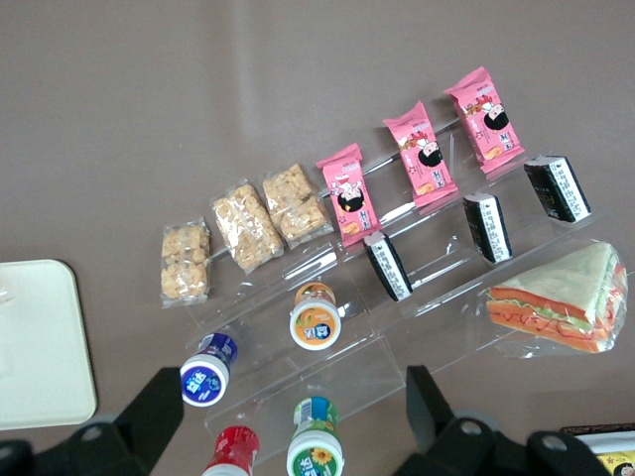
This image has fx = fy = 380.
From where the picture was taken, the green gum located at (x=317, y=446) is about 364 mm away.
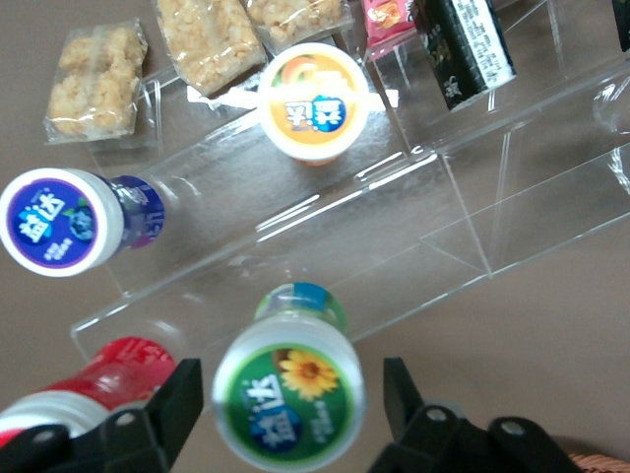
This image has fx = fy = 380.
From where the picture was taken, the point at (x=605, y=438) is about 379 mm away.
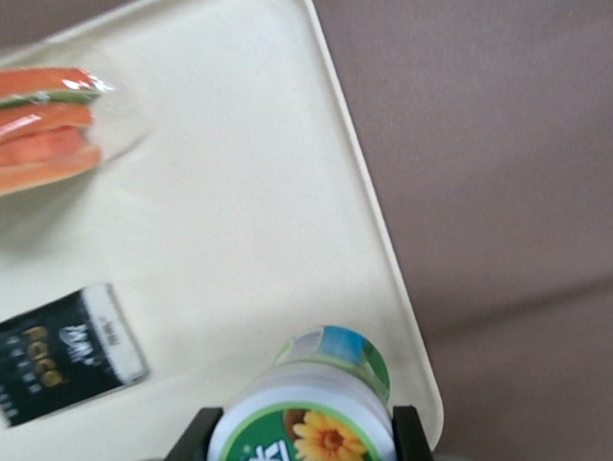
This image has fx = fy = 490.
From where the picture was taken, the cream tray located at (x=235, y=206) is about 259 mm away.
